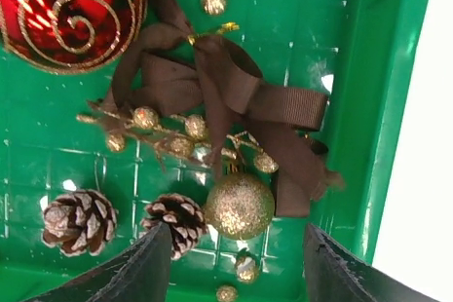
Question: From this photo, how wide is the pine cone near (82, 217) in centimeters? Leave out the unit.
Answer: 3.7

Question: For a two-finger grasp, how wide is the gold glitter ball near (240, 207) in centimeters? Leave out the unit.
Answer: 3.6

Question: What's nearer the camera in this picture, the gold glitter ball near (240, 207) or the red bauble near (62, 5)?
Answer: red bauble

